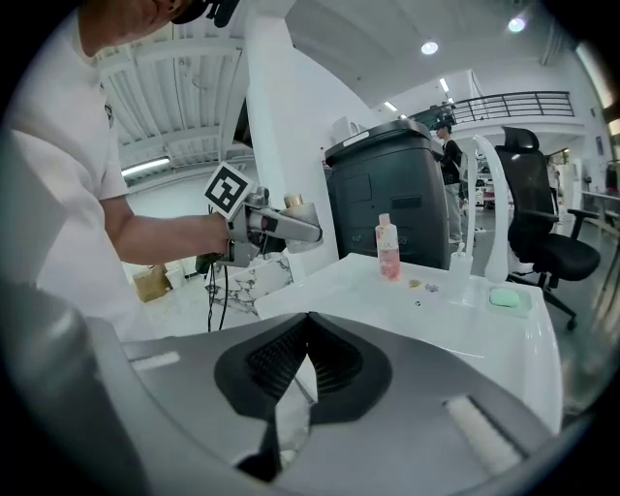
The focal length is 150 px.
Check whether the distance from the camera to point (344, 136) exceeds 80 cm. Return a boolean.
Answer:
true
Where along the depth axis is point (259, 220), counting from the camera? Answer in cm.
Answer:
20.5 cm
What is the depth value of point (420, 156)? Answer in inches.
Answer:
17.4 in
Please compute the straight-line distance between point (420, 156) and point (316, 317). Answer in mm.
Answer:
678 mm
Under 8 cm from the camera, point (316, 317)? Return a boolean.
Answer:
false
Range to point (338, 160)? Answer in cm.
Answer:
69.5 cm
